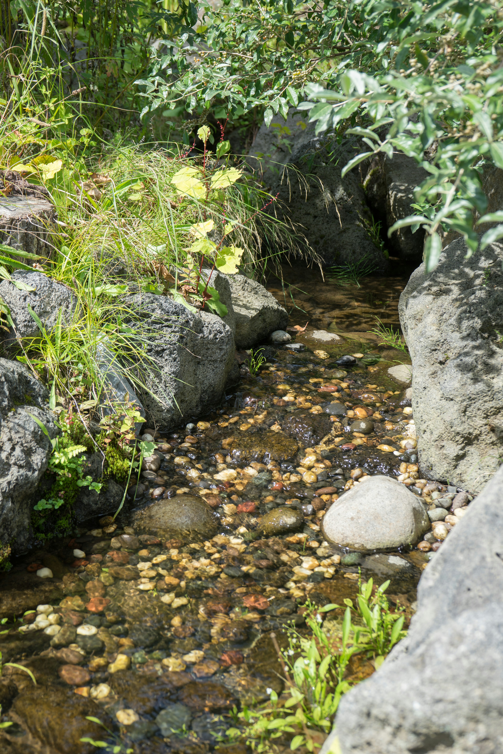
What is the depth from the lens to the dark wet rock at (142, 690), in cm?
212.1
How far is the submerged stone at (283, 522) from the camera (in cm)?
307.4
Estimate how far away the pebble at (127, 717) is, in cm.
201.8
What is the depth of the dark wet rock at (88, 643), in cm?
231.1
